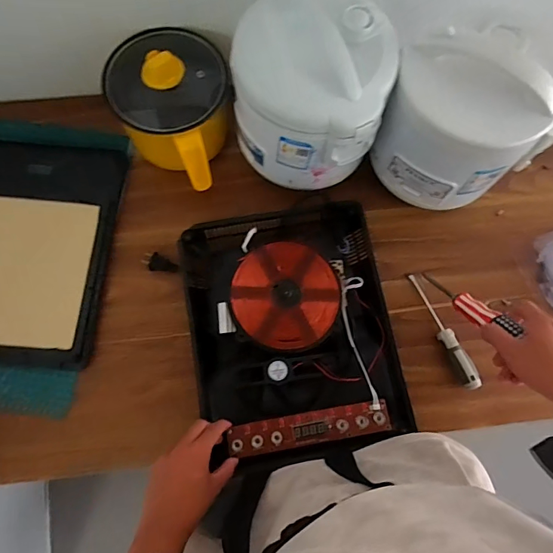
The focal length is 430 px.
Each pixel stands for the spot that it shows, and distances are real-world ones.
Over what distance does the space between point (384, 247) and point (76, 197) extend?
1.602 feet

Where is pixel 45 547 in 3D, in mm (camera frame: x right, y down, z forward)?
(-635, 743, 1174)

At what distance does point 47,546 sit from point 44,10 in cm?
134.1

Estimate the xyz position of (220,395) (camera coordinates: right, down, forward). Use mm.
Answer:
(-80, 168, 606)

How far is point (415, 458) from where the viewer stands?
466mm

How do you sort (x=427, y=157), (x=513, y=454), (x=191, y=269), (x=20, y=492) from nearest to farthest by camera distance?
(x=513, y=454), (x=427, y=157), (x=191, y=269), (x=20, y=492)

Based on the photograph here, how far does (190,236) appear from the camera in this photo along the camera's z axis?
626 mm

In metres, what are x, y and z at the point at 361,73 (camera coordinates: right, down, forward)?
(0.099, -0.236, 0.498)

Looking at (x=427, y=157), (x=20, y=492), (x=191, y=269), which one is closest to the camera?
(x=427, y=157)

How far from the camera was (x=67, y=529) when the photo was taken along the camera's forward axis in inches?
48.68

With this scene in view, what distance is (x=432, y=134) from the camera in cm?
53.7

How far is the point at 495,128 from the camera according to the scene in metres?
0.526

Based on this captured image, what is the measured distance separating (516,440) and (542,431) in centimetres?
3.1

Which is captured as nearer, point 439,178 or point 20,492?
point 439,178

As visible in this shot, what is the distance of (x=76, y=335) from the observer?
0.615 m

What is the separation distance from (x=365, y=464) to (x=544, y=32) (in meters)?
1.492

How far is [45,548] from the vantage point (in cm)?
117.3

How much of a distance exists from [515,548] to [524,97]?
18.39 inches

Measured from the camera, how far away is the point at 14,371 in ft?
1.962

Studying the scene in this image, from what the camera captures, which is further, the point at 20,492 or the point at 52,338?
the point at 20,492

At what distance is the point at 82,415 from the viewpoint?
59.7 cm

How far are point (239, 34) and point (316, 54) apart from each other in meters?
0.106
